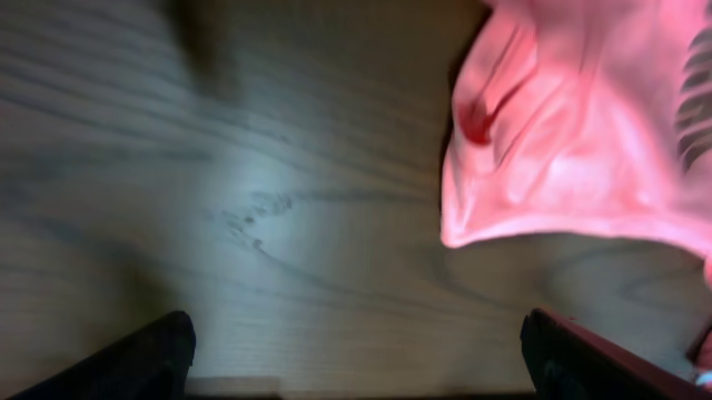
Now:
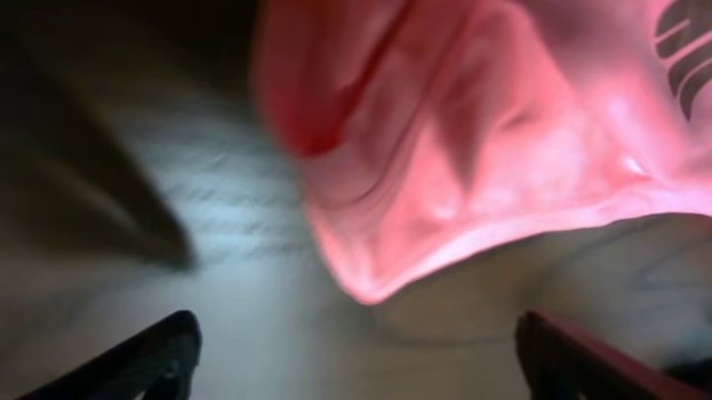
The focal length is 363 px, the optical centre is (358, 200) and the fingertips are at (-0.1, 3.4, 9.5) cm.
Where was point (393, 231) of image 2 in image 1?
[484, 201]
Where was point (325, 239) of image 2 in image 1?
[451, 192]
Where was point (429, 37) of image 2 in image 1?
[538, 91]
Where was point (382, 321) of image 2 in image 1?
[446, 264]
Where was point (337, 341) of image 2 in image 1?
[414, 269]
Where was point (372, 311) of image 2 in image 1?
[445, 253]
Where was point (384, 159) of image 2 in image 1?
[501, 157]
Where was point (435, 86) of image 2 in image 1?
[533, 120]
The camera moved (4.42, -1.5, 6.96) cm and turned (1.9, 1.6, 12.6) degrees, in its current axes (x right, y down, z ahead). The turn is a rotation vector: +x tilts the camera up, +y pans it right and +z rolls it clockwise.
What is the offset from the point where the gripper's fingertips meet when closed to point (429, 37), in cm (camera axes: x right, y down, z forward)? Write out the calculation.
In image 1: (538, 91)
Lens distortion: small
Corrected for the turn = (538, 91) rotated by (-1.9, -1.6, -12.6) degrees = (498, 71)
Shift in x = 498 - 429 = 69 px
Pixels from centre = 498 - 358 = 140 px
Depth = (focal length · move right - pixels from centre · move ahead) / shift = (363 · 4.42 - 140 · 6.96) / 69 = (1604.46 - 974.4) / 69 = 630.06 / 69 = 9.1 cm
Right of the camera = (x - centre x) · depth / focal length = (429 - 358) · 9.1 / 363 = 1.8 cm
Down from the camera = (y - centre y) · depth / focal length = (37 - 200) · 9.1 / 363 = -4.1 cm
From the fingertips = (right, down, depth) - fingertips = (1.8, -4.1, 9.1) - (-0.1, 3.4, 9.5) = (1.9, -7.5, -0.4) cm
If I closed now, would that point be between the fingertips? no
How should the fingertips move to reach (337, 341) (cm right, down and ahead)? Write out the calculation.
In image 1: (414, 269)
Lens distortion: small
Corrected for the turn = (414, 269) rotated by (-1.9, -1.6, -12.6) degrees = (419, 268)
Shift in x = 419 - 337 = 82 px
Pixels from centre = 419 - 358 = 61 px
Depth = (focal length · move right - pixels from centre · move ahead) / shift = (363 · 4.42 - 61 · 6.96) / 82 = (1604.46 - 424.56) / 82 = 1179.9 / 82 = 14.4 cm
Right of the camera = (x - centre x) · depth / focal length = (337 - 358) · 14.4 / 363 = -0.8 cm
Down from the camera = (y - centre y) · depth / focal length = (341 - 200) · 14.4 / 363 = 5.6 cm
From the fingertips = (right, down, depth) - fingertips = (-0.8, 5.6, 14.4) - (-0.1, 3.4, 9.5) = (-0.7, 2.2, 4.9) cm
If I closed now, would that point be between the fingertips? no
